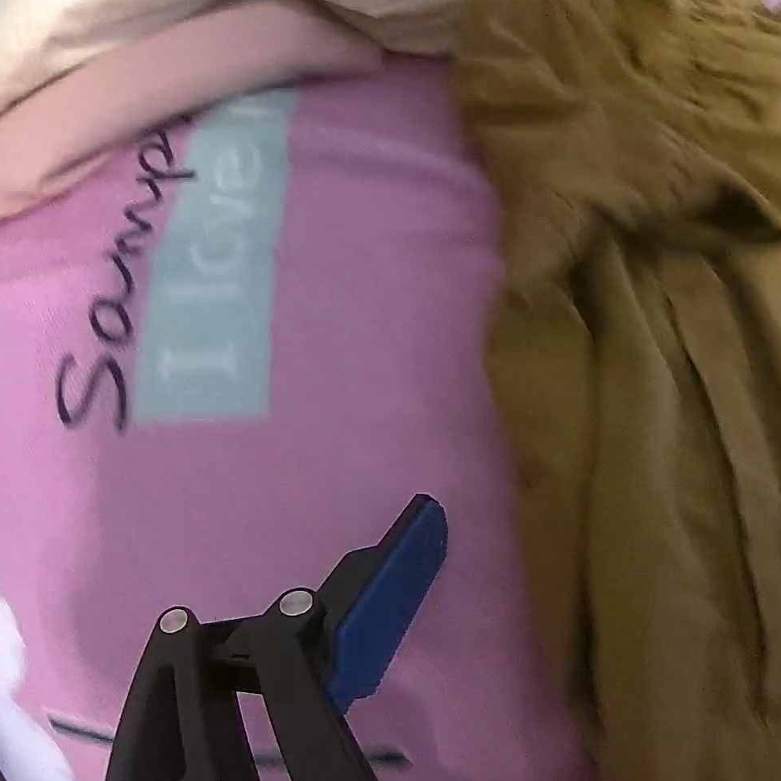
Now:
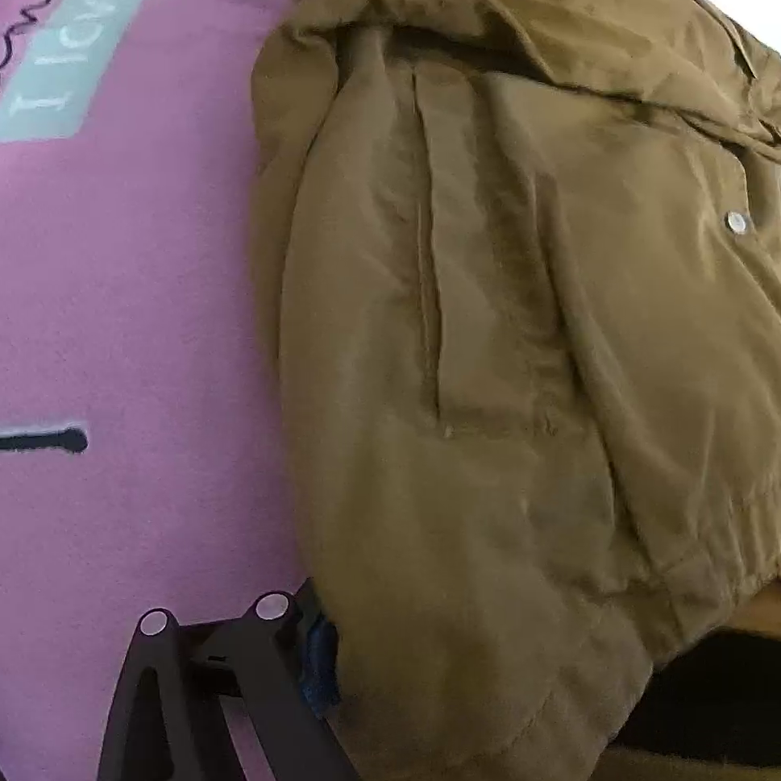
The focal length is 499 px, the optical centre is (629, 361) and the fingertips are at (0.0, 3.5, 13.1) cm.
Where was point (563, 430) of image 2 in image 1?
out of view
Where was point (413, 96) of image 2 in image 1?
[676, 335]
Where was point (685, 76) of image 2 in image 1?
out of view
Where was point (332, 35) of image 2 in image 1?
[565, 280]
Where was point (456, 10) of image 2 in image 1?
[692, 196]
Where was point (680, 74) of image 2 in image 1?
out of view
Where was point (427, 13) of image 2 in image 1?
[663, 211]
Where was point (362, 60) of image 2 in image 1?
[613, 310]
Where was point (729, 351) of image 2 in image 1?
out of view
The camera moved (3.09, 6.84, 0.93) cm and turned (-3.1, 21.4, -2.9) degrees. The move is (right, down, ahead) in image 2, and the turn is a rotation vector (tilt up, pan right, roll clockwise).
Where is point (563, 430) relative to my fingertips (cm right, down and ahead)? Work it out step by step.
Match in image 1: out of view, so can't triangulate
Depth by eye ≈ 13.5 cm
Right of the camera = (x − centre x) × depth / focal length = (563 − 629) × 13.5 / 499 = -1.8 cm
Down from the camera = (y − centre y) × depth / focal length = (430 − 361) × 13.5 / 499 = 1.9 cm
From the fingertips = (right, down, depth) − fingertips = (-1.8, 1.9, 13.5) − (0.0, 3.5, 13.1) = (-1.8, -1.6, 0.4) cm
Would the fingertips close on that exact spot? maybe
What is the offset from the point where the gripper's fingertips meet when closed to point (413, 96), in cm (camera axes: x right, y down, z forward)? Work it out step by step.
Match in image 1: (676, 335)
Lens distortion: too large to triangulate
Depth by eye ≈ 14.2 cm
Right of the camera ≈ -7.4 cm
Down from the camera ≈ -9.1 cm
From the fingertips = (right, down, depth) − fingertips = (-7.4, -9.1, 14.2) − (0.0, 3.5, 13.1) = (-7.4, -12.6, 1.1) cm
Would the fingertips close on that exact spot? no
